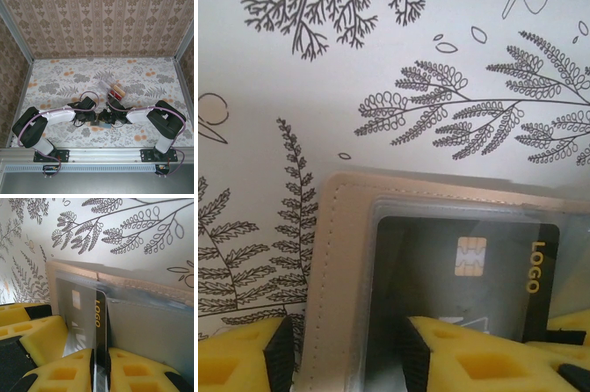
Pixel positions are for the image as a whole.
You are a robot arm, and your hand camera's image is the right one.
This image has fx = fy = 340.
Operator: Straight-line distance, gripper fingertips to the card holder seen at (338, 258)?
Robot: 0.8 inches
